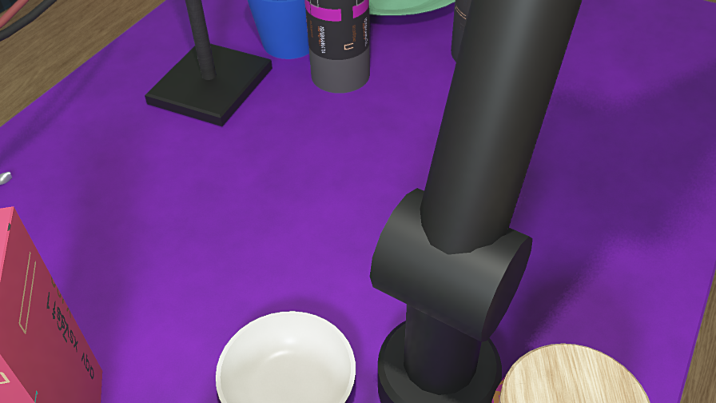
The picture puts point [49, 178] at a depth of 65.0 centimetres.
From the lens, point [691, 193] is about 62.1 centimetres away.
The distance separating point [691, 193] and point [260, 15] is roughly 43.2 centimetres.
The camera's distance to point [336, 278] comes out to 56.8 centimetres.
